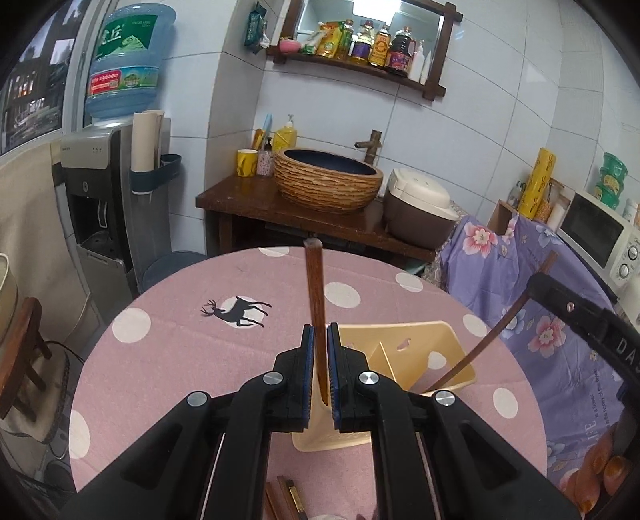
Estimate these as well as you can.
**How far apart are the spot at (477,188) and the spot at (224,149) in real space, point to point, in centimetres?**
~118.2 cm

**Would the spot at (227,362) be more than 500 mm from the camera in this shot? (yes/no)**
no

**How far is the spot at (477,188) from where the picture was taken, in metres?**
~1.017 m

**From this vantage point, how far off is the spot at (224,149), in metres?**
~0.795 m

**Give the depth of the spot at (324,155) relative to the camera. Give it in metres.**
~0.937 m

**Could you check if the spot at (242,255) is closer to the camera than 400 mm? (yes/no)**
no

